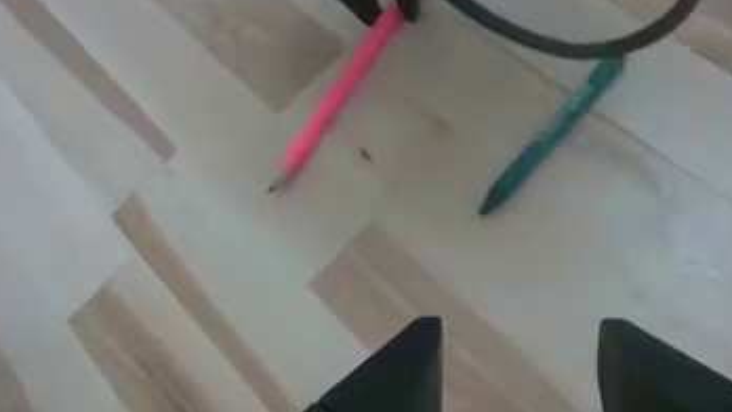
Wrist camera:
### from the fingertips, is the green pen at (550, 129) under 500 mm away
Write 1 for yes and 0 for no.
1

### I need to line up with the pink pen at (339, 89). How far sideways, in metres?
About 0.064 m to the left, I think.

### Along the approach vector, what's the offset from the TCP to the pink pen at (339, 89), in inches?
Roughly 8.5 in.

